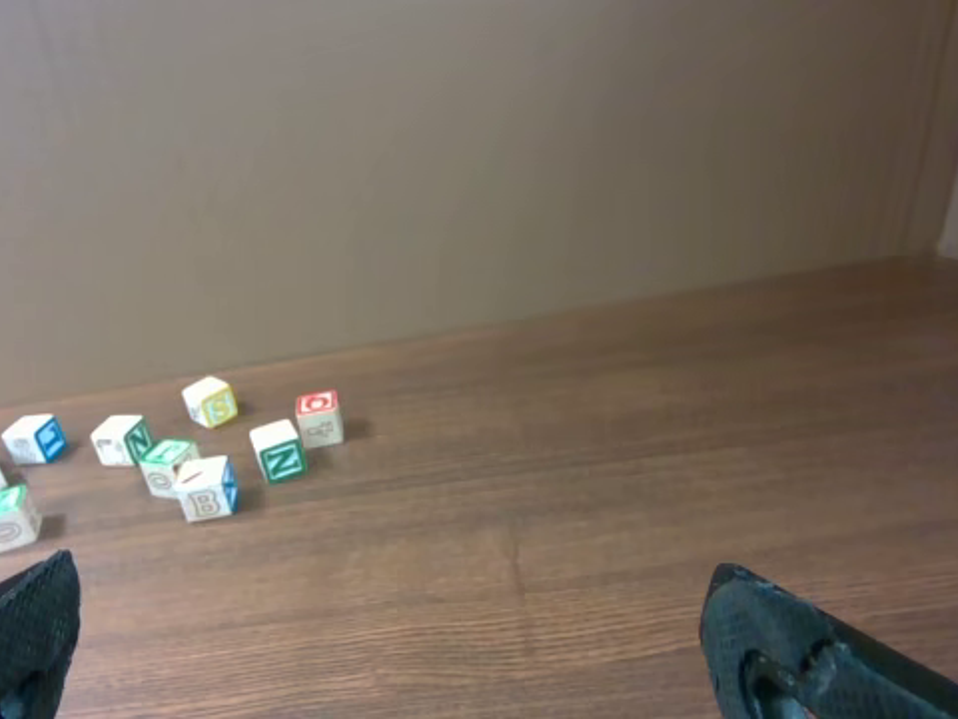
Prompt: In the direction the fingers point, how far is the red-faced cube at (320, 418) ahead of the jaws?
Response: 34.3 centimeters

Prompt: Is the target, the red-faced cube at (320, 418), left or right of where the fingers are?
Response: Left

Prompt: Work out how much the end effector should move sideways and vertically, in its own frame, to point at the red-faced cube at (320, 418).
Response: Left: 5.4 centimeters / down: 16.7 centimeters

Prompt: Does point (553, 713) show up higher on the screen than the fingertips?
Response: No

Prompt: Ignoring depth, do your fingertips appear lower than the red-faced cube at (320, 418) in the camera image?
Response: Yes

